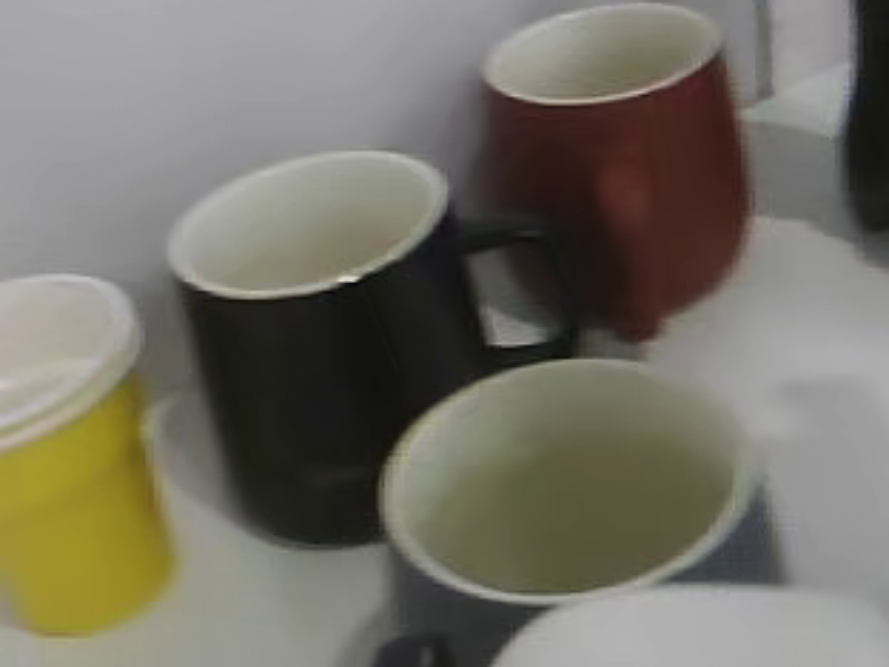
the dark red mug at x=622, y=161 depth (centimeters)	44.3
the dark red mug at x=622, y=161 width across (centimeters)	8.9
